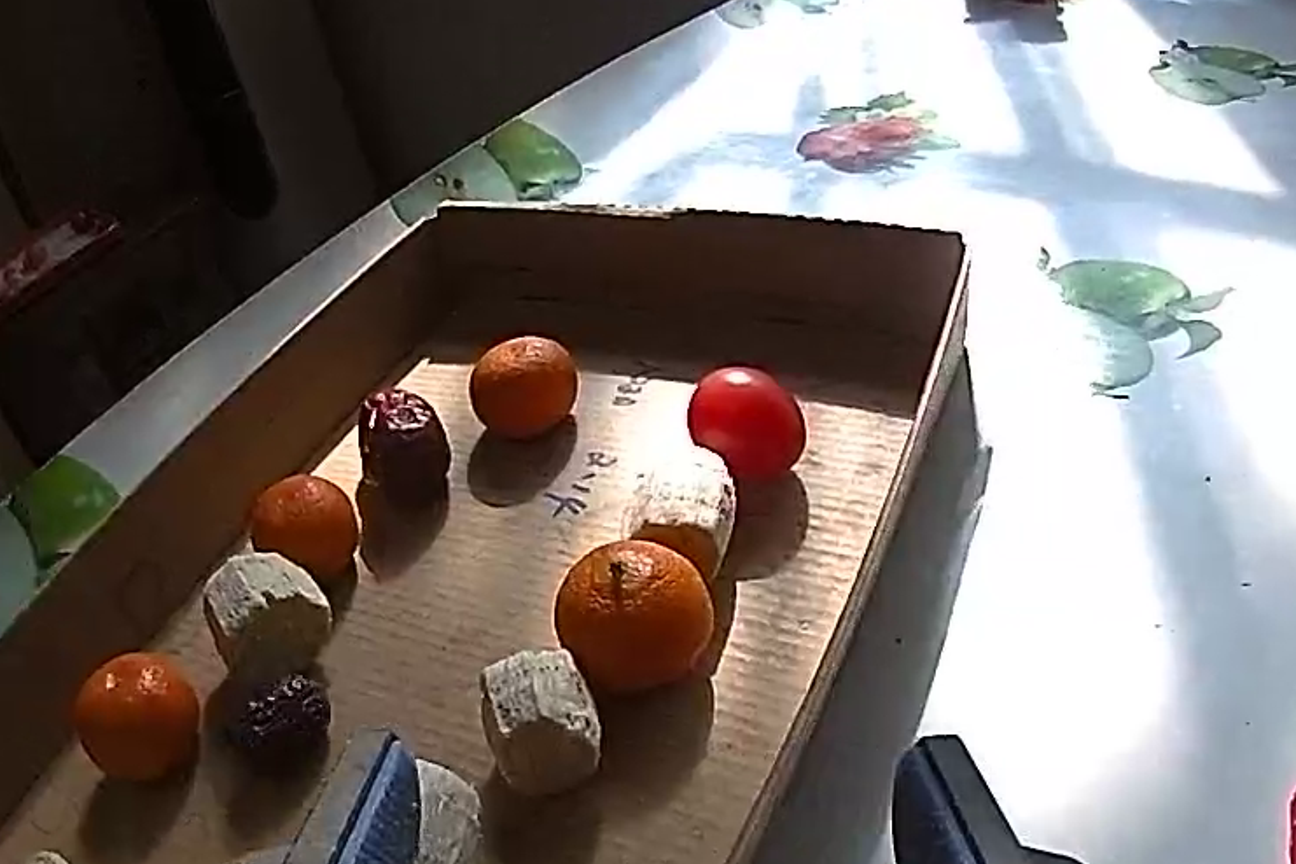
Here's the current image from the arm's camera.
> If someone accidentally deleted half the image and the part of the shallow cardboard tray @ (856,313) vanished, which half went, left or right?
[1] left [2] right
[2] right
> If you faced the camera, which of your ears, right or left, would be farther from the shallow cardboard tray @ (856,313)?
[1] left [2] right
[2] right
